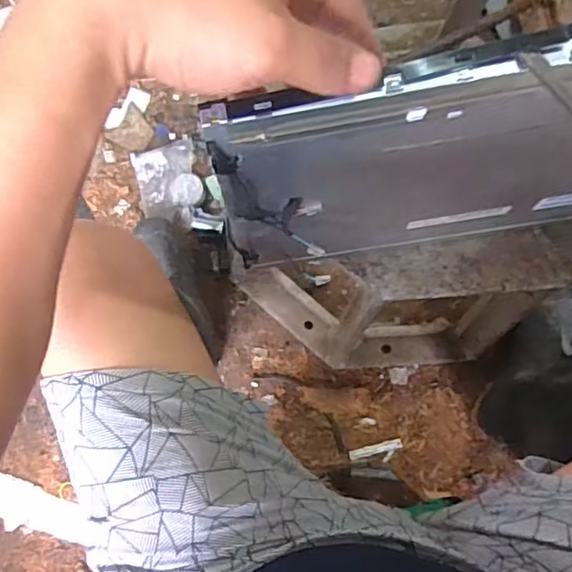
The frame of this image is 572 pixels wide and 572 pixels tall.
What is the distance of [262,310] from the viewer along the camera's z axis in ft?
2.934

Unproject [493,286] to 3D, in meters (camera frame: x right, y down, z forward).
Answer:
(0.185, 0.005, 0.547)

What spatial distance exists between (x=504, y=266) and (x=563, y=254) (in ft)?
0.169

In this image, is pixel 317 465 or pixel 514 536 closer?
pixel 514 536

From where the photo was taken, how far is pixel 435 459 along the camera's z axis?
0.874 metres

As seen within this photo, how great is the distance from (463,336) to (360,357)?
0.481 ft

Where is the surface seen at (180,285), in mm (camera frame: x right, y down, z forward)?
(-151, 4, 818)

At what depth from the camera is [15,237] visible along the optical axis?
0.715ft

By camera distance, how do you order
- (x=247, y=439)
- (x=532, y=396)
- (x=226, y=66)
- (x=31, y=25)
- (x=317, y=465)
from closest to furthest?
(x=31, y=25) → (x=226, y=66) → (x=247, y=439) → (x=532, y=396) → (x=317, y=465)

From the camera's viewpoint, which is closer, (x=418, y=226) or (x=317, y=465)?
(x=418, y=226)

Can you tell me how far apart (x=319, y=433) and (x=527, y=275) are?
43.4 centimetres

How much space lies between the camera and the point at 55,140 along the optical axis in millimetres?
217

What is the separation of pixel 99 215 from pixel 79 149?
733mm

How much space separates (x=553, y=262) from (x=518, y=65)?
308mm

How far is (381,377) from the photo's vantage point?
0.890 meters

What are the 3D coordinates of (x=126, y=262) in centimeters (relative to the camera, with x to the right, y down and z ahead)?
(-11.8, -1.5, 42.2)

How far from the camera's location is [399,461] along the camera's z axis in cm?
87.0

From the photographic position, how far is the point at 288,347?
0.890 m

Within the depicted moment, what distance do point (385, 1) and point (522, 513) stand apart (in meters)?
0.840

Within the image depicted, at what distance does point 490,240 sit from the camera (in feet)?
1.845

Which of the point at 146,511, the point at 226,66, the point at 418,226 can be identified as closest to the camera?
the point at 226,66

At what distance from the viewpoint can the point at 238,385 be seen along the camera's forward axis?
87.5cm

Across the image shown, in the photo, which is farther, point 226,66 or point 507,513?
point 507,513
